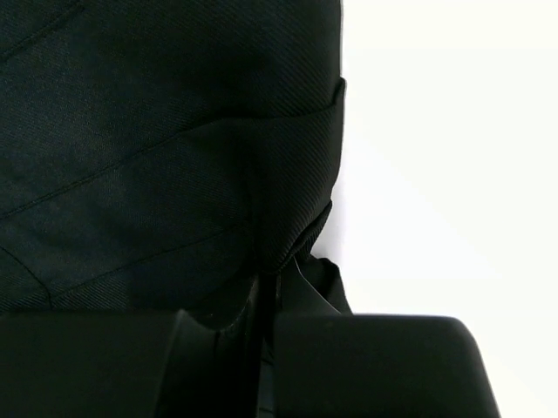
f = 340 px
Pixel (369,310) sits 21.3 cm from the camera.
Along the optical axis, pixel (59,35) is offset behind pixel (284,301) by 2.9 cm.
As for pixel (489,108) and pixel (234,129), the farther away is pixel (489,108).
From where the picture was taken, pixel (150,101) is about 12.6 cm away.
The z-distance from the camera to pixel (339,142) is 11.6 cm.
